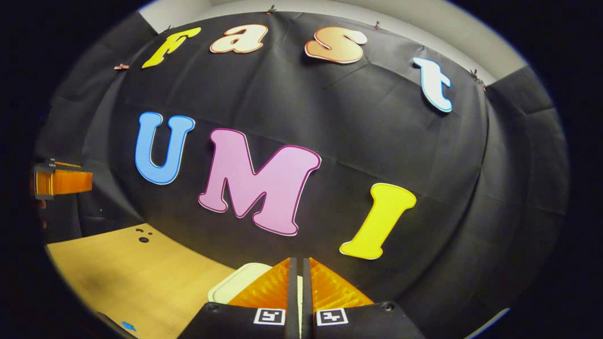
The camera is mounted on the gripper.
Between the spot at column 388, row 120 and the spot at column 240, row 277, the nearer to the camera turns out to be the spot at column 240, row 277.
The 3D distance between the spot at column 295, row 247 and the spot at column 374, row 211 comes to 0.283 m.
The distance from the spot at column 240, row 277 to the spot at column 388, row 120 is 0.600 m.
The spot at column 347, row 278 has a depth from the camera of 0.548 m.
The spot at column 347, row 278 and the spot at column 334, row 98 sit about 0.703 m from each other.
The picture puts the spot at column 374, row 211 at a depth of 0.495 m.
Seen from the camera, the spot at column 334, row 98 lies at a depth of 0.502 m.
